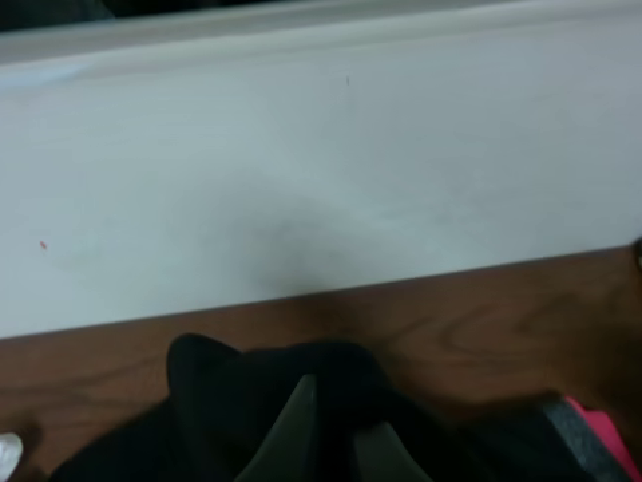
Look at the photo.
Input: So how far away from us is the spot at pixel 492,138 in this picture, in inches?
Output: 18.3 inches, roughly.
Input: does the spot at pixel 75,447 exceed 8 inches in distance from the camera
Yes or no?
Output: Yes
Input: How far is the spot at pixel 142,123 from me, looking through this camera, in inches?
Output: The camera is 15.9 inches from the spot at pixel 142,123.
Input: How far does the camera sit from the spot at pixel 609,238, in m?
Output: About 0.628 metres.
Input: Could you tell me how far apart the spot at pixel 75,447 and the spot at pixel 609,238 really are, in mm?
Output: My estimate is 766 millimetres.
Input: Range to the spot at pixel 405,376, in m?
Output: Maybe 0.541 metres.
